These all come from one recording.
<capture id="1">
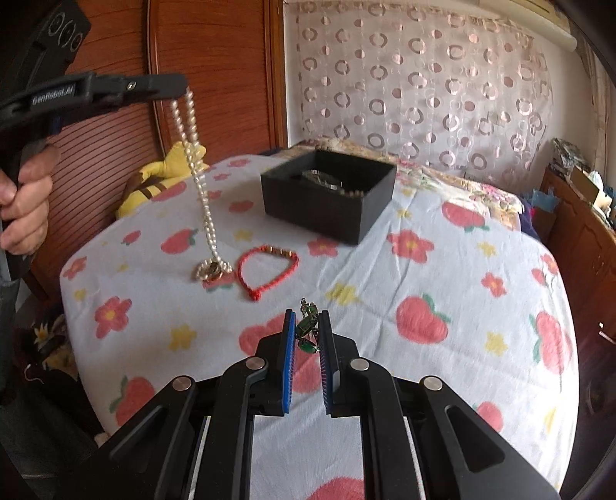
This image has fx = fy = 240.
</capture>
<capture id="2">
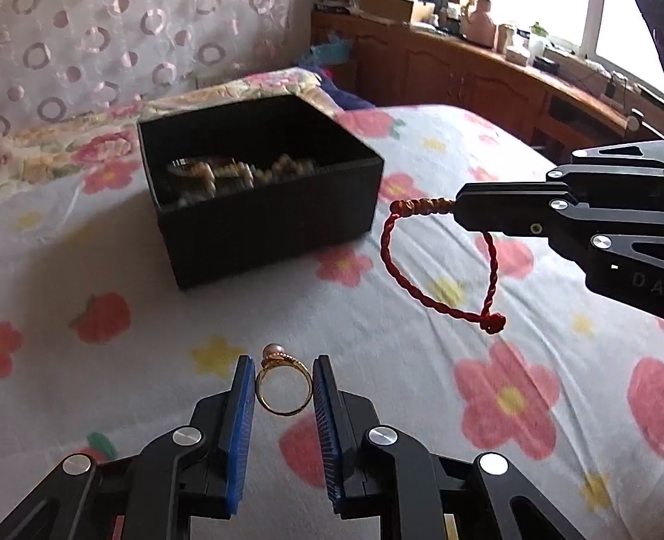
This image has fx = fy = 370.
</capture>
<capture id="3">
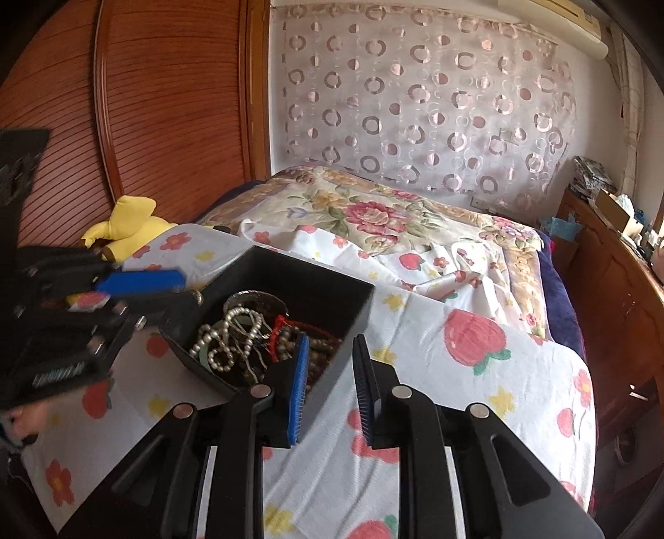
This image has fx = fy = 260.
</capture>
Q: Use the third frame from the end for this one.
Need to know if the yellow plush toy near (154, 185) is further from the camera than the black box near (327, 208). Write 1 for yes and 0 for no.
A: 1
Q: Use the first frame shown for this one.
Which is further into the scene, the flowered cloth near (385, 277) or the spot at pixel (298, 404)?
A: The flowered cloth near (385, 277)
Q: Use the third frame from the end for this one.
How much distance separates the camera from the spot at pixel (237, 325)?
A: 18 cm
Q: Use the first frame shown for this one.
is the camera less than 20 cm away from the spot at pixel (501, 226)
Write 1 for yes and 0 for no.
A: 0
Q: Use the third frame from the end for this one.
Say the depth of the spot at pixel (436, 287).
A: 20 cm
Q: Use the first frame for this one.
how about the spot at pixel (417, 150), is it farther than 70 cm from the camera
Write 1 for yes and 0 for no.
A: 1
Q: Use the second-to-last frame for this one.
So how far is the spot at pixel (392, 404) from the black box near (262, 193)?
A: 12 cm
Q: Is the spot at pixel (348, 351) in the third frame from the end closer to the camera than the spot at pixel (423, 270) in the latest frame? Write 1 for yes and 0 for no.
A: 1
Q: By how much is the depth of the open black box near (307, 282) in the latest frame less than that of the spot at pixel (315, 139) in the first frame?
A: 111 cm
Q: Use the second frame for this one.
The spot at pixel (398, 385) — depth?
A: 16 cm
